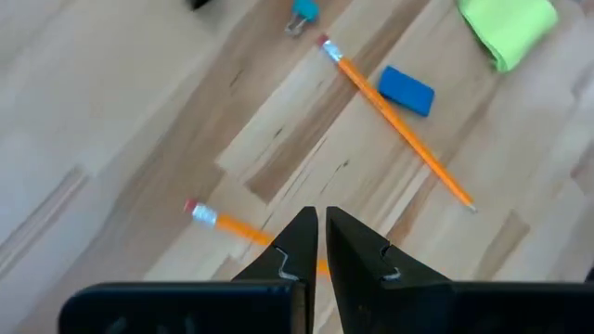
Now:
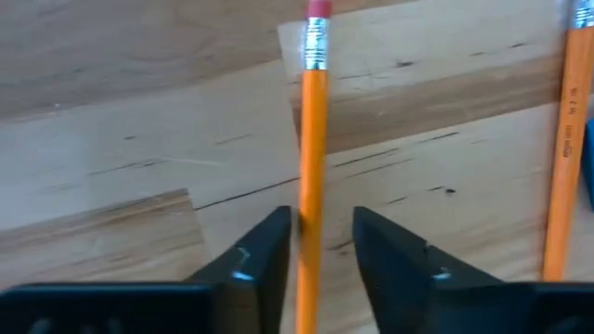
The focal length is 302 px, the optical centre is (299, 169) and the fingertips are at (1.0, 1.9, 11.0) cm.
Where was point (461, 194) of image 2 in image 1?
[352, 161]
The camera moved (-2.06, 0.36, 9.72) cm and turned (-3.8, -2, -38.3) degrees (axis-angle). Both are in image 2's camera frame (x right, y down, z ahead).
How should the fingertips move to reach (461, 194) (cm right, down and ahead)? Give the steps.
In image 1: (352, 161)
Lens distortion: small
Corrected for the turn = (352, 161) rotated by (3.8, 2, 38.3) degrees = (362, 181)
Parallax in x = 362 − 461 = -99 px
Pixels from centre = 362 − 299 = 63 px
Depth = (focal length × move right − pixels from centre × move ahead) / parallax = (302 × (-2.06) − 63 × 9.72) / (-99) = (-622.12 − 612.36) / (-99) = -1234.48 / (-99) = 12.5 cm
Right of the camera = (x − centre x) × depth / focal length = (461 − 299) × 12.5 / 302 = 6.7 cm
Down from the camera = (y − centre y) × depth / focal length = (194 − 169) × 12.5 / 302 = 1.0 cm
Offset = (right, down, depth) − fingertips = (6.7, 1.0, 12.5) − (1.0, 1.9, 11.0) = (5.7, -0.9, 1.5) cm
Would closing now pinch that exact spot? no
